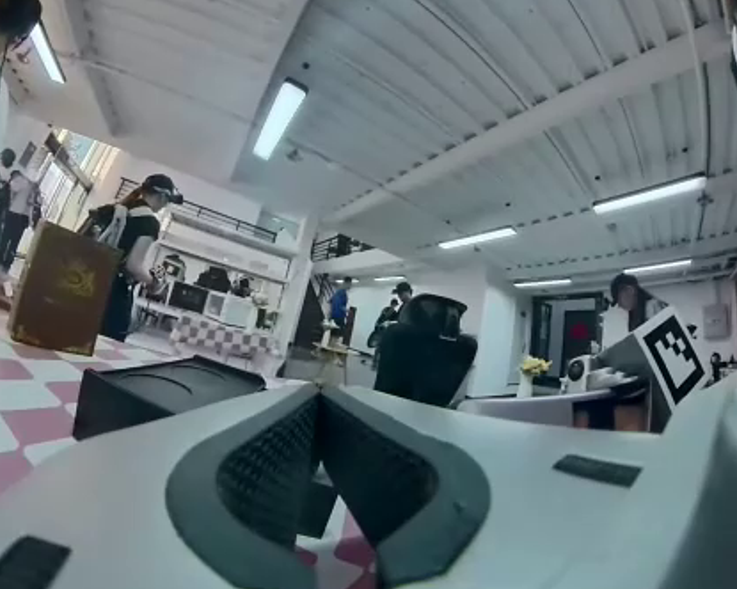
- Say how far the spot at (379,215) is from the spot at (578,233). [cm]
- 327 cm
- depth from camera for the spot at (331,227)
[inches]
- 185 in
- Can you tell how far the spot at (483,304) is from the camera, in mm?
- 5178 mm
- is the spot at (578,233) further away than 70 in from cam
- Yep
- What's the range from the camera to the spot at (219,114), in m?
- 2.22 m
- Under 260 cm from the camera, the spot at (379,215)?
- Nope
